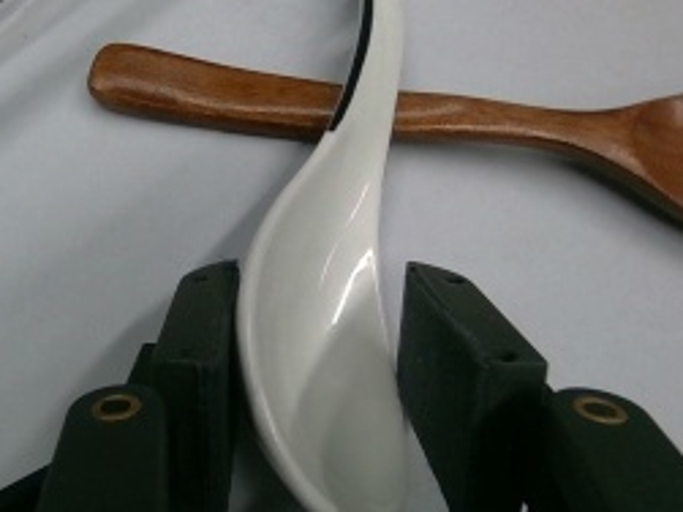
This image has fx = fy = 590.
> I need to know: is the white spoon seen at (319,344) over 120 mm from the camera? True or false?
False.
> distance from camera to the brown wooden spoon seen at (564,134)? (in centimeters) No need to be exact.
Roughly 13 cm from the viewpoint.
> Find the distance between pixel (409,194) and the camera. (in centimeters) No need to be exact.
That's 13 cm.
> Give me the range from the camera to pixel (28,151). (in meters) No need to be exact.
Close to 0.12 m.
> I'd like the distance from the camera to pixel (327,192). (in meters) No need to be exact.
It's about 0.10 m away.
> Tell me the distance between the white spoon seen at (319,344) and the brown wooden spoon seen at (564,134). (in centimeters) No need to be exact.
Estimated: 8 cm.
